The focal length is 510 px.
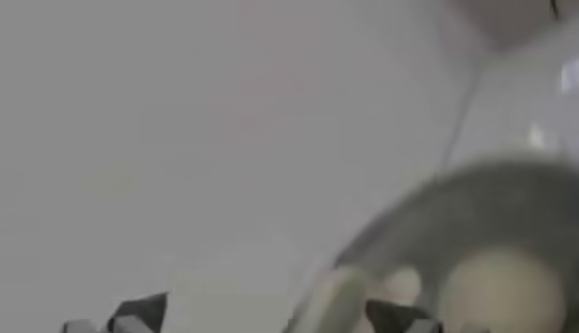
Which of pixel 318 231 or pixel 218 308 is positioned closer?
pixel 218 308

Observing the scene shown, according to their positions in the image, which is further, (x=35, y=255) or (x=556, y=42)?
(x=556, y=42)

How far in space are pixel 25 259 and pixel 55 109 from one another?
170 millimetres

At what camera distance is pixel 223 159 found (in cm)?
65.7

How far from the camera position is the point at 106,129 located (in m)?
0.589

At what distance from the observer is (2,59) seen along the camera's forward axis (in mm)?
536

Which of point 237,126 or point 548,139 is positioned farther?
point 548,139

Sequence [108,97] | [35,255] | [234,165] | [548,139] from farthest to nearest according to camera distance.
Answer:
[548,139], [234,165], [108,97], [35,255]

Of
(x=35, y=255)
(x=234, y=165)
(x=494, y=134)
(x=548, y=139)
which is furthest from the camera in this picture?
(x=494, y=134)

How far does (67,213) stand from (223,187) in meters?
0.193

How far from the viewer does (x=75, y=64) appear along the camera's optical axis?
0.585 meters

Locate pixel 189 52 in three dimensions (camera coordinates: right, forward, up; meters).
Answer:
(-0.134, 0.670, 0.150)

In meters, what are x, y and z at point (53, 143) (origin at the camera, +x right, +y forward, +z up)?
(-0.265, 0.551, 0.025)

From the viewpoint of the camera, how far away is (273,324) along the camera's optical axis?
635mm

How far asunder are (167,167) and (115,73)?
0.425ft

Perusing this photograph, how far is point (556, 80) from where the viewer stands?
84.4 cm

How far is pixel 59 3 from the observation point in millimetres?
584

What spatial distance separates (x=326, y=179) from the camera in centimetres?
72.9

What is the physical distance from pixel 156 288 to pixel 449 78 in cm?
60.9

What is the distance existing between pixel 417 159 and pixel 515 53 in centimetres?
32.3

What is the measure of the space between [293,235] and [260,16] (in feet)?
1.038

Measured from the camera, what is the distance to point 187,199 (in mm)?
619

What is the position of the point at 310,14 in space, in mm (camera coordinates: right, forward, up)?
(29, 788, 228)
